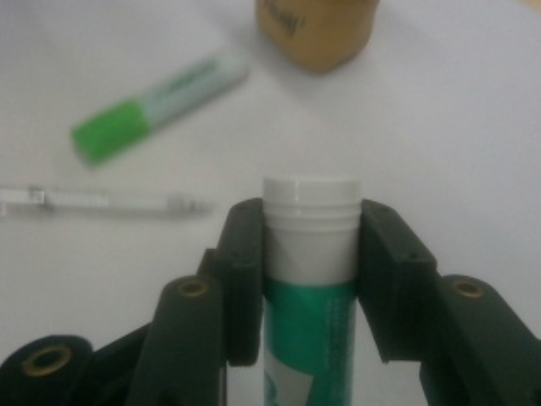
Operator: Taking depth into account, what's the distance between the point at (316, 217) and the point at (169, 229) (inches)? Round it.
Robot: Best guess: 6 inches.
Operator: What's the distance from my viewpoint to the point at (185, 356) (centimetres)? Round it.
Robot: I'd say 5 centimetres.
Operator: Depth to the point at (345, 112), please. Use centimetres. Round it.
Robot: Close to 25 centimetres.
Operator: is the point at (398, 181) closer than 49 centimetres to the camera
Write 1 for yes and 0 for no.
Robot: 1
